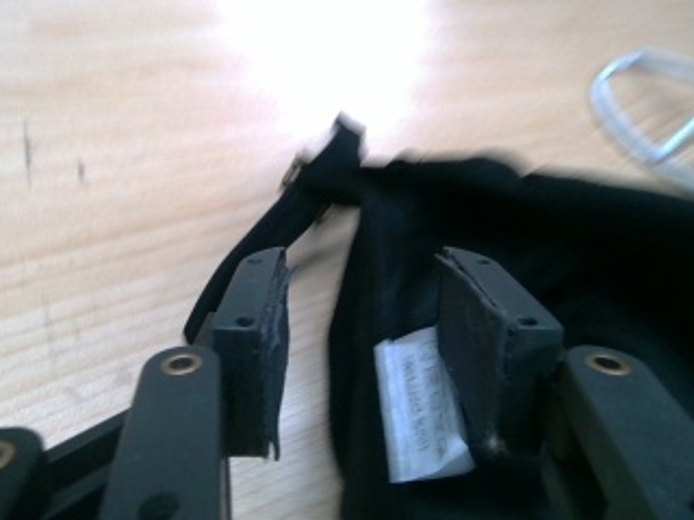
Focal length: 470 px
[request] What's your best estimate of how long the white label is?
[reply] It comes to about 3 centimeters.
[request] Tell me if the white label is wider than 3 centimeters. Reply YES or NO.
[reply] NO
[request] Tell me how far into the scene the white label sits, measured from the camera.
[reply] It's about 9 centimeters away.
